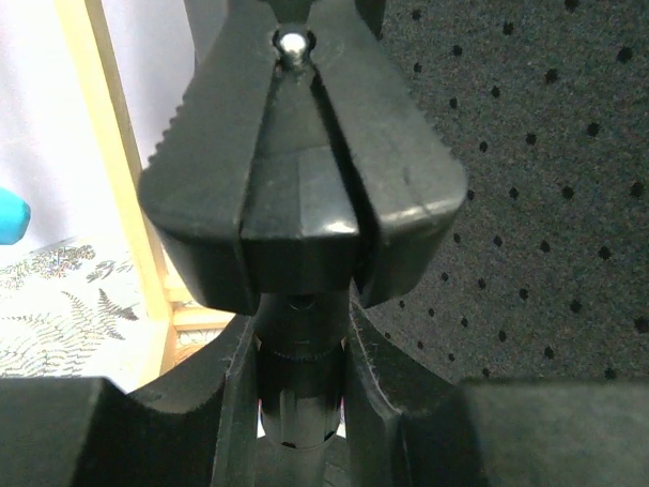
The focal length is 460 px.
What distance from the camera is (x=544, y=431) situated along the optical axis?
3.2cm

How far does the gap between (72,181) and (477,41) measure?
1.157 feet

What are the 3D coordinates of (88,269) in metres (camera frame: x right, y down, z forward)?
(-0.188, 0.020, 0.359)

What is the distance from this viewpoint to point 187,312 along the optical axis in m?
0.302

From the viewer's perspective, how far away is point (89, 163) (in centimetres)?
38.9

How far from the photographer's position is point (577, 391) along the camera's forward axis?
0.113 feet

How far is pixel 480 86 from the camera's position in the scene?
171 millimetres

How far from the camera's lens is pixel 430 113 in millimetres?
197

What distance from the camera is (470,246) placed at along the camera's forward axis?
19.5cm

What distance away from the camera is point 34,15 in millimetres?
316

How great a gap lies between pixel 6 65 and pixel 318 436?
35.1 cm

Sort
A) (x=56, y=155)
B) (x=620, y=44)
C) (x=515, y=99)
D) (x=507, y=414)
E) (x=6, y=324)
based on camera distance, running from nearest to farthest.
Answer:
(x=507, y=414) < (x=620, y=44) < (x=515, y=99) < (x=6, y=324) < (x=56, y=155)

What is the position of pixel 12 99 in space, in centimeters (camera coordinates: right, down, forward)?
(-23.2, -10.7, 33.2)

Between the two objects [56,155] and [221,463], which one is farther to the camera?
[56,155]

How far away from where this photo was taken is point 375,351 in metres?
0.098

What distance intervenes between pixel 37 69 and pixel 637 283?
0.389 metres

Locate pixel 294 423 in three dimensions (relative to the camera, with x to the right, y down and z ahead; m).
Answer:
(-0.008, 0.044, 0.113)

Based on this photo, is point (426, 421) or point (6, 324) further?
point (6, 324)

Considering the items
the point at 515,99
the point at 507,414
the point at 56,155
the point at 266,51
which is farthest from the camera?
the point at 56,155

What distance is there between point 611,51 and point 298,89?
11.2cm

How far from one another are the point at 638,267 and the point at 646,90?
0.048 metres

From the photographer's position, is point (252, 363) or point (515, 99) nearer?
point (252, 363)
